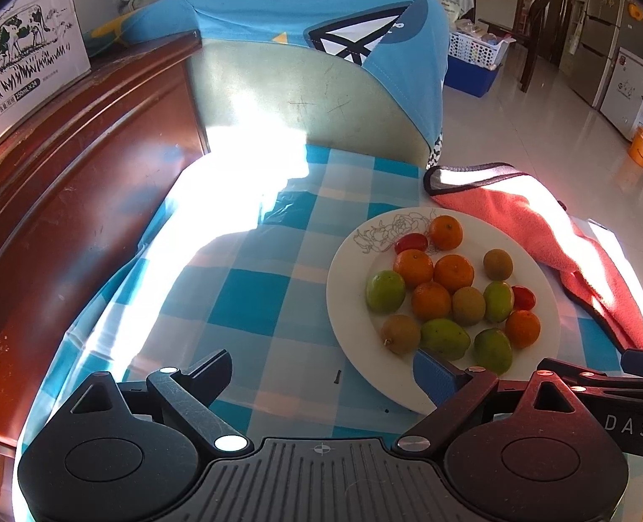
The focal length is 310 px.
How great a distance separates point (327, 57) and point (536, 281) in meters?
0.315

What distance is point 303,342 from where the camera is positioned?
0.224m

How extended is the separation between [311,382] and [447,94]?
5.375 feet

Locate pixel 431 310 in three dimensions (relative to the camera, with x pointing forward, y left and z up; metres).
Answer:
(0.211, -0.079, -0.035)

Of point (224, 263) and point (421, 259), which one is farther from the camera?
point (224, 263)

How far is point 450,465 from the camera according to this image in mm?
49

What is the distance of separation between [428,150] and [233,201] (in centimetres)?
25.1

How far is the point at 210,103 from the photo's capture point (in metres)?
0.367

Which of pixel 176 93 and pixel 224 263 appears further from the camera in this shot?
pixel 176 93

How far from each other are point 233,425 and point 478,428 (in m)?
0.174

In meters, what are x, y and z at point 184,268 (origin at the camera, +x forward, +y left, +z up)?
(0.273, 0.128, -0.006)

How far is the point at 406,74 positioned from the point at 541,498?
14.14 inches

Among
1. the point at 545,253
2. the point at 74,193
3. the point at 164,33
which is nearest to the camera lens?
the point at 74,193

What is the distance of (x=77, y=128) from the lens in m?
0.177

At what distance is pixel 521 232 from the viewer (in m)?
0.281

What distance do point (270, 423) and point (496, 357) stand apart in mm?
161

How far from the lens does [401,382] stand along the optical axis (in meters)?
0.190

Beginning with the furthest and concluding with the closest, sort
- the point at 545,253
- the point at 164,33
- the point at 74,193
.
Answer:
the point at 164,33
the point at 545,253
the point at 74,193

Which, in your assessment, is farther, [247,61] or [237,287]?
[247,61]

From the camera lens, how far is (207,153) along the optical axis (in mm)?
422

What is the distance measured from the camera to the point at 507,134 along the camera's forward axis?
1121 millimetres

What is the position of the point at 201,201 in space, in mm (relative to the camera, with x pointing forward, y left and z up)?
(334, 137, 69)

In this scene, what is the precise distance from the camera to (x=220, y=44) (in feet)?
0.983
